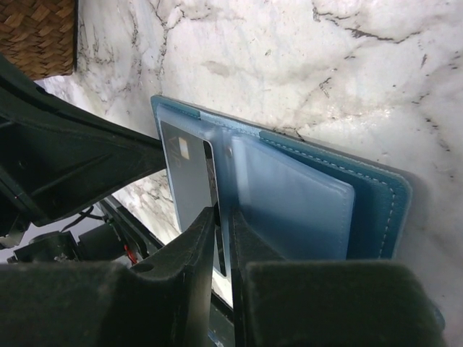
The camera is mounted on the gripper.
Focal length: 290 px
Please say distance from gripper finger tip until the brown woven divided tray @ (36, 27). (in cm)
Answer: The brown woven divided tray @ (36, 27) is located 22.1 centimeters from the end effector's fingertips.
